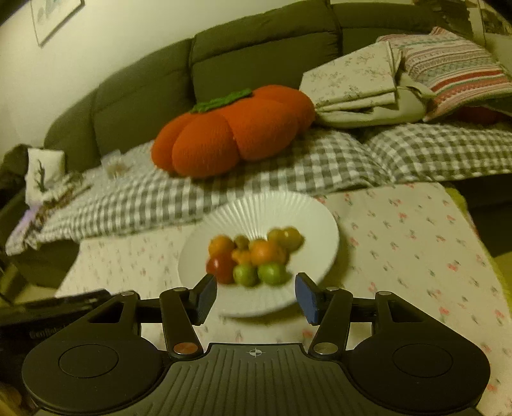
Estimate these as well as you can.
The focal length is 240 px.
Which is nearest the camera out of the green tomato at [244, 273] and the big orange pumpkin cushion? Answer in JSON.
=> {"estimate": "green tomato"}
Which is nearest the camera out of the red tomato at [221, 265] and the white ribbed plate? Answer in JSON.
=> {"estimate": "red tomato"}
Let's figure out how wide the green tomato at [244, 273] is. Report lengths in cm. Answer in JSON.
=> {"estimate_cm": 2.7}
